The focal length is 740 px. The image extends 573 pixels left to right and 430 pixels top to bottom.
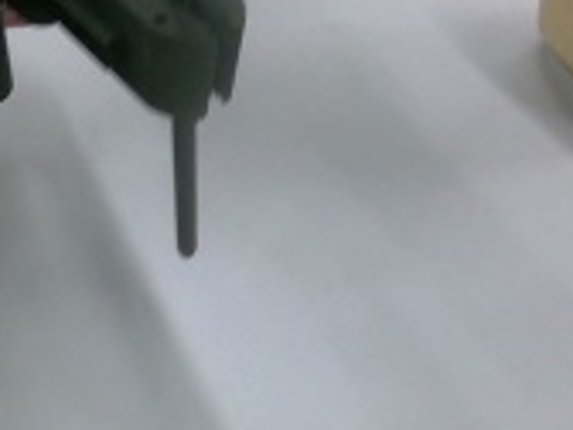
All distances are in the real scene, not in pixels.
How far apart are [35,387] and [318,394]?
3.91 inches

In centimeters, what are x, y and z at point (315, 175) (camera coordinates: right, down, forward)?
(1.1, -1.5, 30.4)

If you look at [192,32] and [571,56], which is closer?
[192,32]

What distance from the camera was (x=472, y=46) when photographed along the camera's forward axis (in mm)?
348

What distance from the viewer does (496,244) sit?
0.896ft

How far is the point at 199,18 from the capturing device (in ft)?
0.503

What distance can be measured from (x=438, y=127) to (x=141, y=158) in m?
0.126

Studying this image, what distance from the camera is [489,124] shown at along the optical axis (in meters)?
0.313

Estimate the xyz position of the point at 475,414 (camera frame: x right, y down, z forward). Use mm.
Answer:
(58, 62, 231)

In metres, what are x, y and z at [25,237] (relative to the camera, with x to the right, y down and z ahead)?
(-0.108, 0.009, 0.299)

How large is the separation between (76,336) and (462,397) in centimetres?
13.6

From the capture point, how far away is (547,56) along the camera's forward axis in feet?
1.107

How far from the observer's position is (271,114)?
0.332m

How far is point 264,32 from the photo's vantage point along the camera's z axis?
1.222ft

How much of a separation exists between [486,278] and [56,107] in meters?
0.213

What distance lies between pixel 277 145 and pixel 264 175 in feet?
0.060

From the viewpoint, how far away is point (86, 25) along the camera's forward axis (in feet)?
0.516

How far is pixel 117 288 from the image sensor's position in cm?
27.7

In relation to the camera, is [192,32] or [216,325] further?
[216,325]

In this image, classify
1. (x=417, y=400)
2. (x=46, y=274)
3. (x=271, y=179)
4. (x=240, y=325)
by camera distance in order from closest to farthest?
(x=417, y=400) → (x=240, y=325) → (x=46, y=274) → (x=271, y=179)

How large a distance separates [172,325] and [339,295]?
0.199 feet

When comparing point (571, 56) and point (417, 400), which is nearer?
point (417, 400)

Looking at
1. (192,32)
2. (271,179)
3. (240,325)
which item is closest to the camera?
(192,32)
